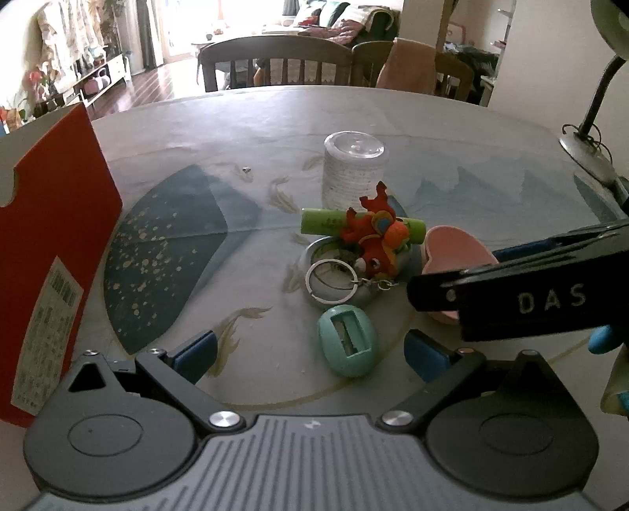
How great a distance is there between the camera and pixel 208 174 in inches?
10.06

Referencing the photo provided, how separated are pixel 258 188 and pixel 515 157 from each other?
1.187 ft

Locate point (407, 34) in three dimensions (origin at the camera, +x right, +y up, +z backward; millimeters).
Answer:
(628, 1485, -1422)

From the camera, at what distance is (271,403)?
0.456 ft

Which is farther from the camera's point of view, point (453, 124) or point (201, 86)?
point (201, 86)

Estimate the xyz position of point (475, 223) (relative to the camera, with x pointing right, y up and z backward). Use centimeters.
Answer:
(14.6, 3.5, -23.3)

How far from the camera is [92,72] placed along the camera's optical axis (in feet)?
6.760

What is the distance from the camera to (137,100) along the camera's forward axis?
92.63 inches

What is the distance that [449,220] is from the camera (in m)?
0.232

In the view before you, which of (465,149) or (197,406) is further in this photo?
(465,149)

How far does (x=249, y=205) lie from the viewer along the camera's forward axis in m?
0.230

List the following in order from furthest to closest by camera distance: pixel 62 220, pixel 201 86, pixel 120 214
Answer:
pixel 201 86
pixel 120 214
pixel 62 220

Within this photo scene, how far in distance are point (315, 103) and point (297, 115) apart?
1.98 inches

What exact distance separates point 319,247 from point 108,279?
0.155 metres

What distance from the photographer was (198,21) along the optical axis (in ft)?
9.801

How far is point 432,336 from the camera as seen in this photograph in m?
0.165

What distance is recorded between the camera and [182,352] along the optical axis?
0.109 m

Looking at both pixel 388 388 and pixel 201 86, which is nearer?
pixel 388 388

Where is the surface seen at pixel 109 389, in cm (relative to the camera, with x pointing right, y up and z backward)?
(-5.4, -3.4, -6.1)

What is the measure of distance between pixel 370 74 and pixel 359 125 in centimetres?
64.4

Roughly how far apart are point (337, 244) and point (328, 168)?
1.88 inches

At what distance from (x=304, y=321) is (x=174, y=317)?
0.263 feet

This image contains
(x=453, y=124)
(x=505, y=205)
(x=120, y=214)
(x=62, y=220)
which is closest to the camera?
(x=62, y=220)
